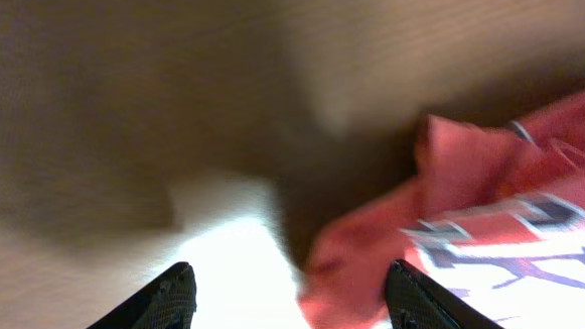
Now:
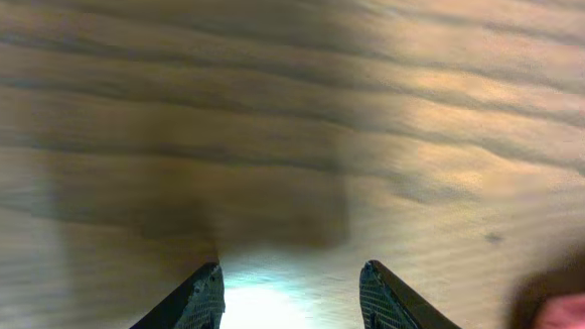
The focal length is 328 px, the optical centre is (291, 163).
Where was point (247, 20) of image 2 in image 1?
out of view
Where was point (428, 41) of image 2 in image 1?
out of view
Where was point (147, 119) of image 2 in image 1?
out of view
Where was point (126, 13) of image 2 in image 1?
out of view
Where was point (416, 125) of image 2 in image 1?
out of view
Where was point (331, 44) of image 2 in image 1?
out of view
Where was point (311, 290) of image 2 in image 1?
out of view
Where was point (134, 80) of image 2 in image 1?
out of view
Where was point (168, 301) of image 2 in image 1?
on the gripper
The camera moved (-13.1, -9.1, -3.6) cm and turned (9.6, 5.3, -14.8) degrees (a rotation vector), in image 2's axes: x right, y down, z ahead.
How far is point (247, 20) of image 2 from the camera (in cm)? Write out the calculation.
Match in image 1: out of view, so can't triangulate
Depth by eye ≈ 9.1 cm
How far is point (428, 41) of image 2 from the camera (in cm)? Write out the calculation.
Match in image 1: out of view, so can't triangulate
Depth by eye ≈ 10.9 cm
